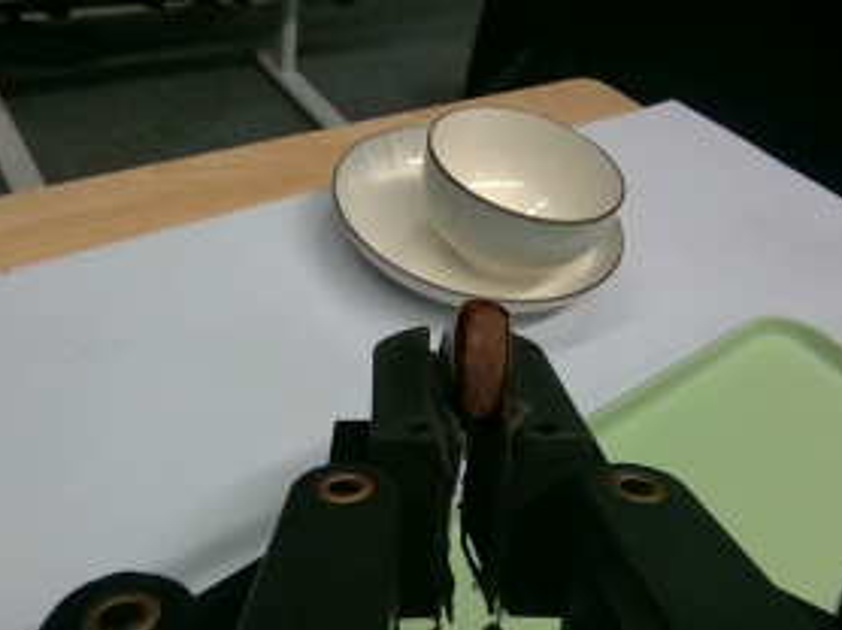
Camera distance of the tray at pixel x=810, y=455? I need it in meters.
0.344 m
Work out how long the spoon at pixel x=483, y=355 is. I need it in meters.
0.017 m
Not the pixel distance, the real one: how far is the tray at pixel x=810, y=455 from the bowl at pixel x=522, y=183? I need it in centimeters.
22.3 cm
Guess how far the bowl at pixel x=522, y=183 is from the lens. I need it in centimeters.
41.0 cm
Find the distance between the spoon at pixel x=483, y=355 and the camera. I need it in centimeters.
9.2 cm
